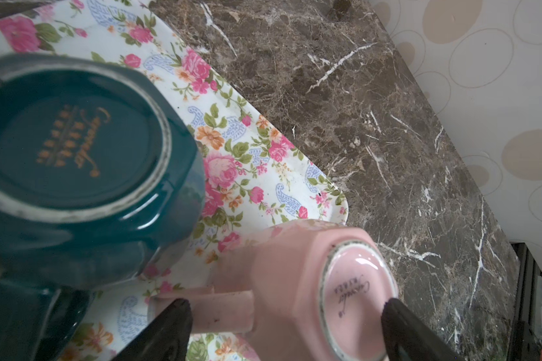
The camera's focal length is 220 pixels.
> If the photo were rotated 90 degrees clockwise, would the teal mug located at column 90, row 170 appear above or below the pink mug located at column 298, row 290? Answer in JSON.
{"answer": "above"}
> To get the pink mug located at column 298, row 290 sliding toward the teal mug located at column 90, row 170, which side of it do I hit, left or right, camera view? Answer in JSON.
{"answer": "right"}
